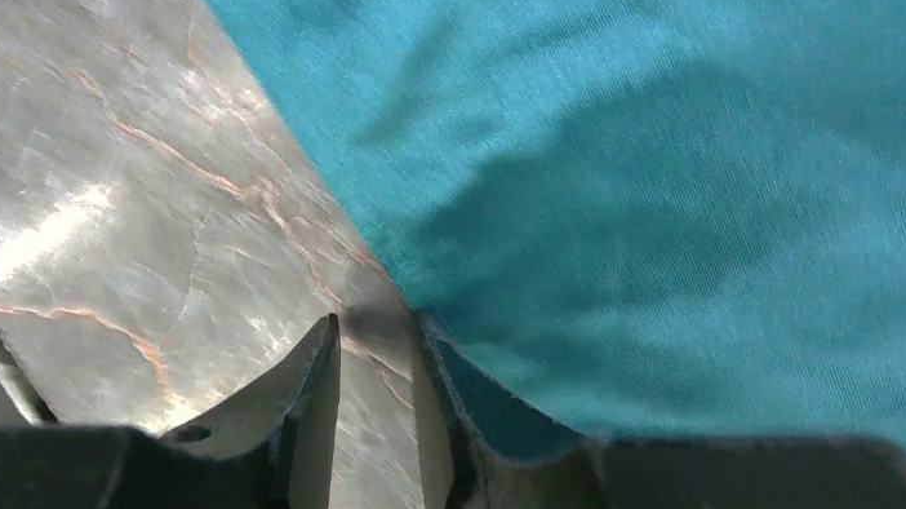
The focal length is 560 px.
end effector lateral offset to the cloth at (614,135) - 0.055 m to the right.
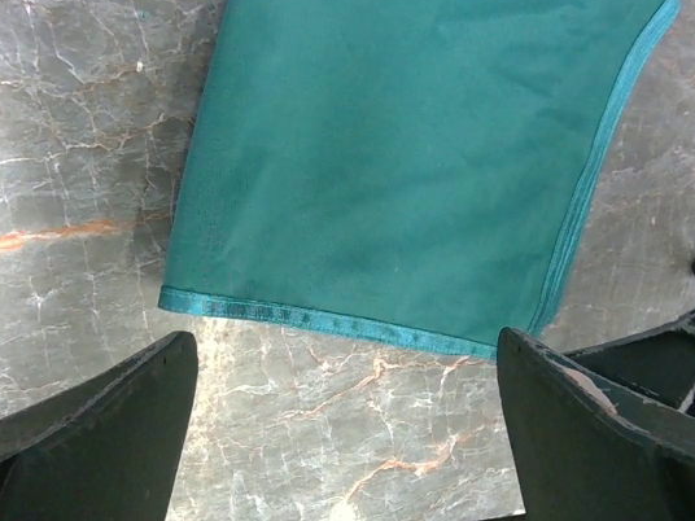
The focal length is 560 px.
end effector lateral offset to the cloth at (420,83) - 0.037 m to the right.
